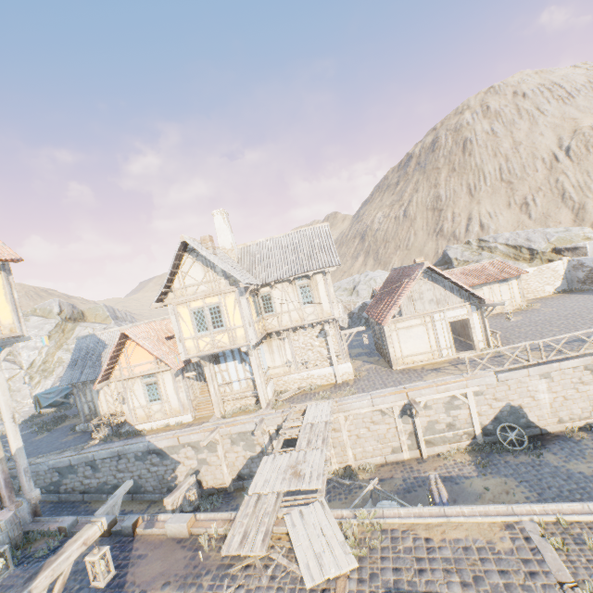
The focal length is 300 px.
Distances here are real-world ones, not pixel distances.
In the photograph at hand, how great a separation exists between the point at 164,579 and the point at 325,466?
5.22 metres

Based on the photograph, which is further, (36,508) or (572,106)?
(572,106)

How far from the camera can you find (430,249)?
59.5 metres

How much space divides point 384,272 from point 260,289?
1316 inches

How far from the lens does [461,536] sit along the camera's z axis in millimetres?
6676

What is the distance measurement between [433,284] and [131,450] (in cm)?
1940

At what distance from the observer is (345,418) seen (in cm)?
1509

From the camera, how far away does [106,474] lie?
53.5 ft

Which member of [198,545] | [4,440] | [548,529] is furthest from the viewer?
[4,440]

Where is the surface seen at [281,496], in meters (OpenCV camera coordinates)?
(-0.46, 6.03, 8.96)

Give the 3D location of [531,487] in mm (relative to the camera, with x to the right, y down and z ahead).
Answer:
(9061, 7381, 11438)

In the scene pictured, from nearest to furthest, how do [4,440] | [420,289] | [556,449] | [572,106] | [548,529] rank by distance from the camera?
[548,529] < [556,449] < [420,289] < [4,440] < [572,106]

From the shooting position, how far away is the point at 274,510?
331 inches

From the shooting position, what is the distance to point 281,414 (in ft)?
50.3

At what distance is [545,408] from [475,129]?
269ft

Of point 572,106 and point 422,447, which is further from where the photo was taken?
point 572,106

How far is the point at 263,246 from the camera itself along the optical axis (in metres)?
19.7

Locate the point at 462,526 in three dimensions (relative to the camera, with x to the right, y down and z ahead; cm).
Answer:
(387, 535, 689)

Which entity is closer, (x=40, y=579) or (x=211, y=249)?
(x=40, y=579)

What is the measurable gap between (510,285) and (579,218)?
1212 inches

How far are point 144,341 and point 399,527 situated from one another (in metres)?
15.1

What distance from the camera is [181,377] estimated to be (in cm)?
1773

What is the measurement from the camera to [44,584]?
4395 mm
